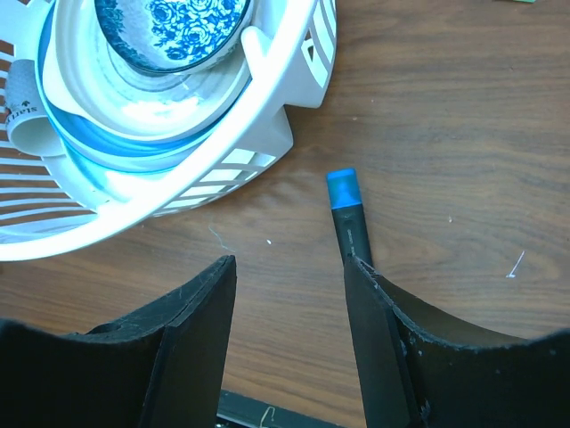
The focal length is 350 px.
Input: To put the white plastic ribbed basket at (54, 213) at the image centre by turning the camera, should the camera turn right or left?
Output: Left.
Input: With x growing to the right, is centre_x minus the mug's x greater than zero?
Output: Yes.
